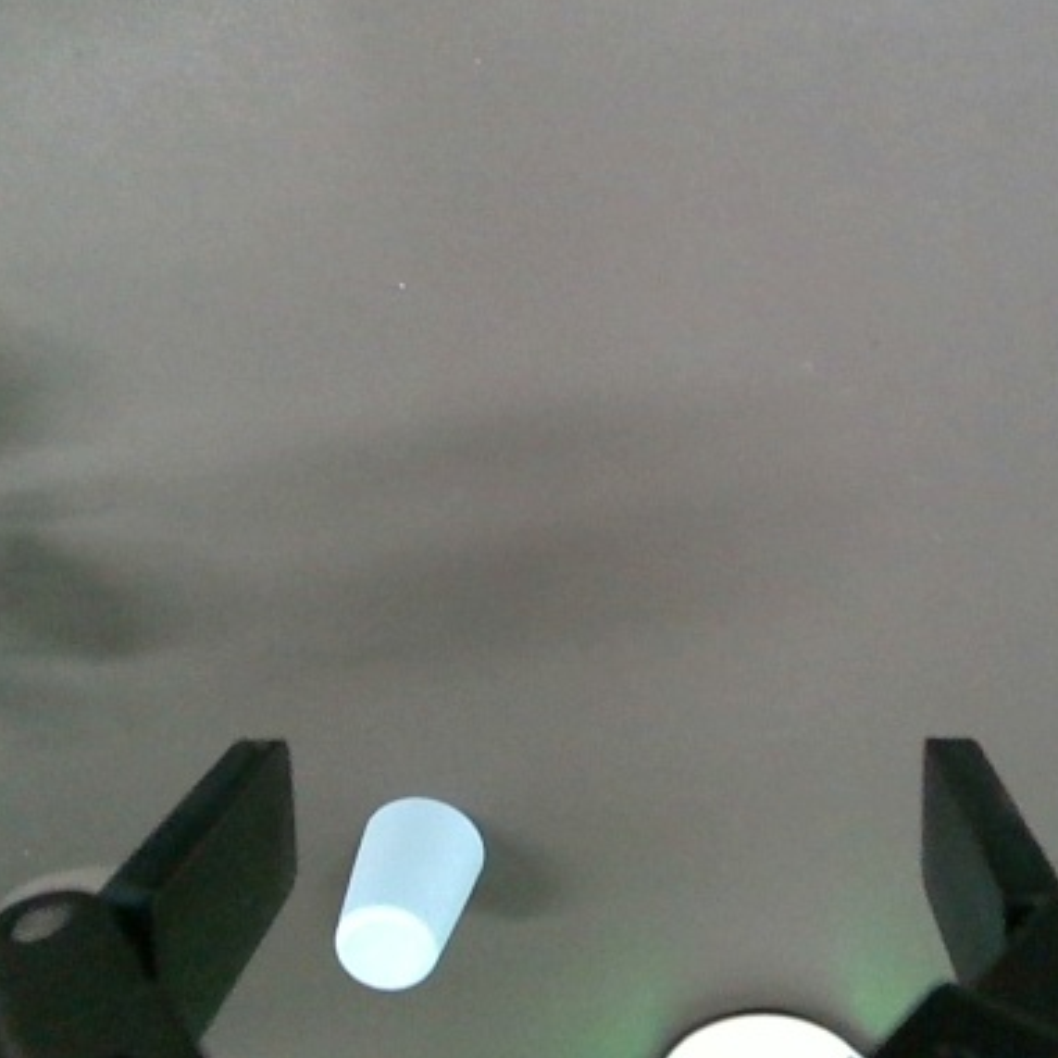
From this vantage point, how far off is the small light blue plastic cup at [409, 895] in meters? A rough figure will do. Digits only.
0.59
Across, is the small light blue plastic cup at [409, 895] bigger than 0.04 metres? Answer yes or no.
Yes.
